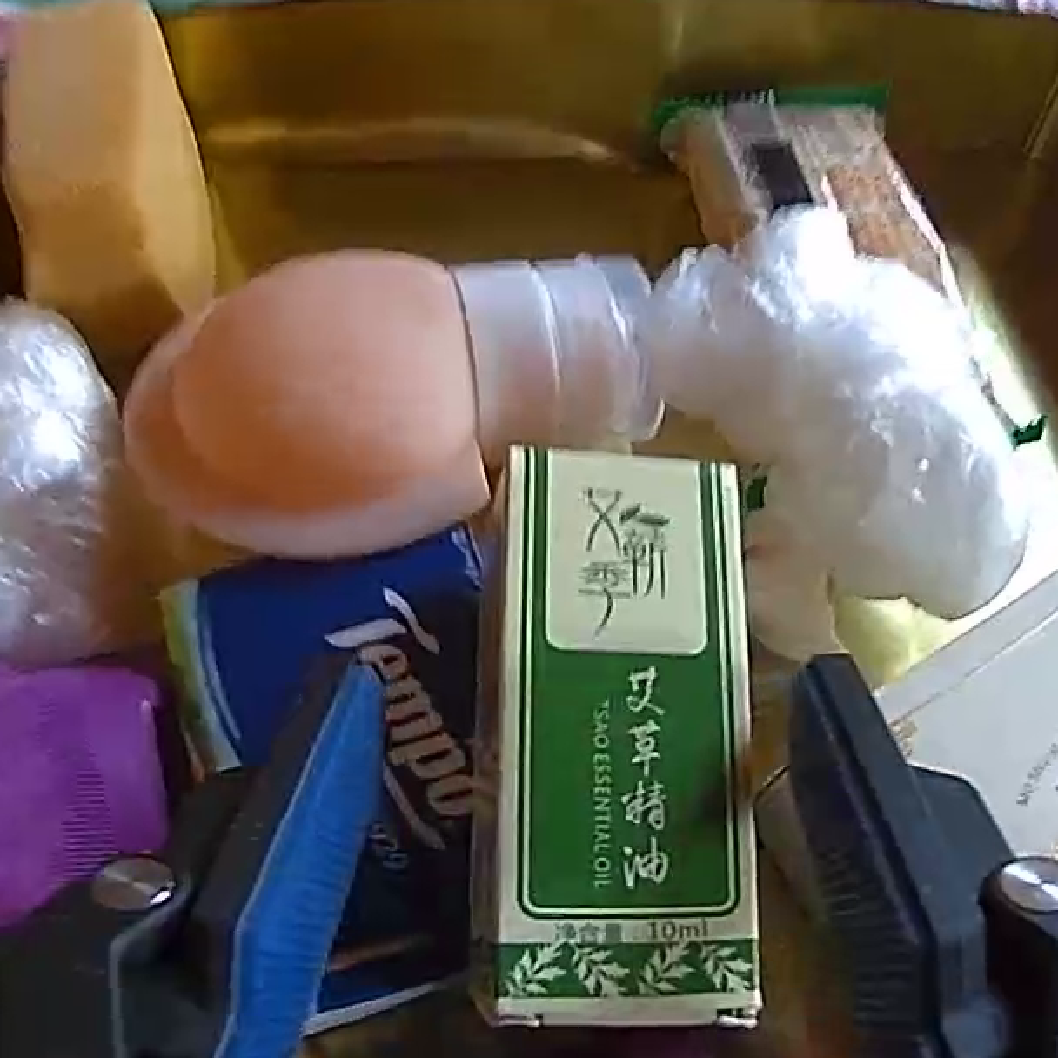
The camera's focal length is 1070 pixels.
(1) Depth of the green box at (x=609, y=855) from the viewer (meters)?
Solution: 0.112 meters
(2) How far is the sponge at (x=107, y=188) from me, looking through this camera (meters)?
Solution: 0.173 meters
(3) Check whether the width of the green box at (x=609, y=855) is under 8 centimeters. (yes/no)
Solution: Yes
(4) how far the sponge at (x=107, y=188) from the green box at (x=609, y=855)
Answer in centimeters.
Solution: 13.8 centimeters
